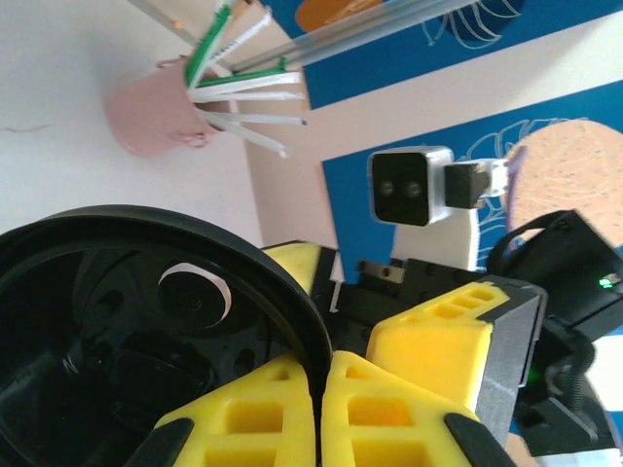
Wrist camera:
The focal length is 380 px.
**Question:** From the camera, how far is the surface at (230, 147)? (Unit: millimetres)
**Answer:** 714

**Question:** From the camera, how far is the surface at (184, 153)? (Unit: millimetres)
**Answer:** 578

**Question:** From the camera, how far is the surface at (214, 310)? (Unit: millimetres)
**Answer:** 92

